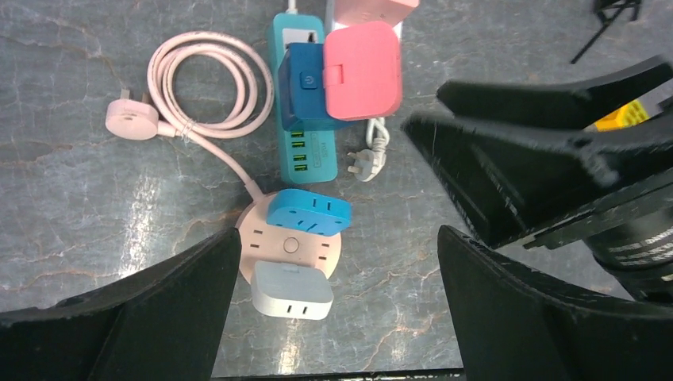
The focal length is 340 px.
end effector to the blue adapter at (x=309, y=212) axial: 78 mm.
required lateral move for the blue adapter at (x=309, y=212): Left.
